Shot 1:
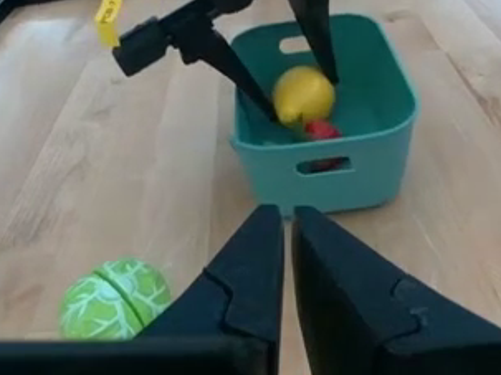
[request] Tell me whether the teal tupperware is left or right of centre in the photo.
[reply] right
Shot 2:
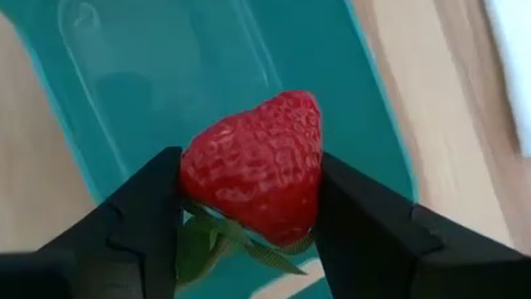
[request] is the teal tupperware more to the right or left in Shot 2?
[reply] left
